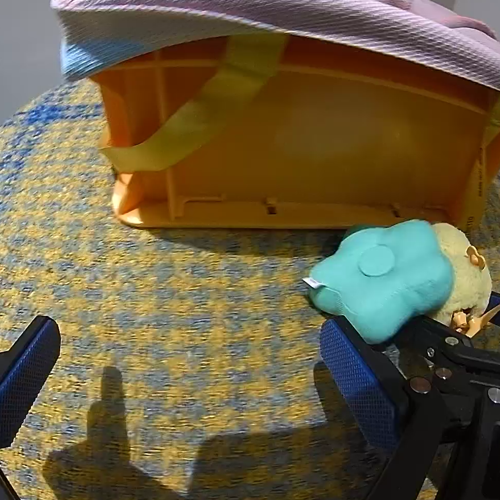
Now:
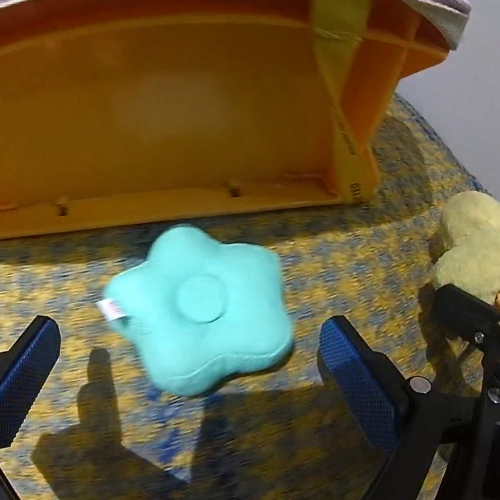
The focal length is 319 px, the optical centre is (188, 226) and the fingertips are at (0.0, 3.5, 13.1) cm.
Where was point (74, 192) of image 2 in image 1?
[280, 195]
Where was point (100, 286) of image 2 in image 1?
[306, 277]
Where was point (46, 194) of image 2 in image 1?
[256, 193]
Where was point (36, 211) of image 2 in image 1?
[247, 207]
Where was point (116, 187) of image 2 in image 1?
[315, 198]
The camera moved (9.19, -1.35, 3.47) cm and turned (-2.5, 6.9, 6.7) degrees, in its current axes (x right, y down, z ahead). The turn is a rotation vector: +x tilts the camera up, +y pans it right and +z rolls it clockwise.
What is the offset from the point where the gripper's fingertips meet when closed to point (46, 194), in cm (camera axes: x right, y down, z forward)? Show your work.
In image 1: (256, 193)
Lens distortion: too large to triangulate
Estimated depth ≈ 15.9 cm
Right of the camera ≈ -7.6 cm
Down from the camera ≈ -1.7 cm
From the fingertips = (right, down, depth) - fingertips = (-7.6, -1.7, 15.9) - (0.0, 3.5, 13.1) = (-7.6, -5.2, 2.8) cm
Would closing now pinch that exact spot? no
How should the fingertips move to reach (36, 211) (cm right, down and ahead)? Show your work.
In image 1: (247, 207)
Lens distortion: too large to triangulate
Estimated depth ≈ 16.1 cm
Right of the camera ≈ -8.3 cm
Down from the camera ≈ -0.8 cm
From the fingertips = (right, down, depth) - fingertips = (-8.3, -0.8, 16.1) - (0.0, 3.5, 13.1) = (-8.3, -4.3, 3.0) cm
Would closing now pinch that exact spot? no
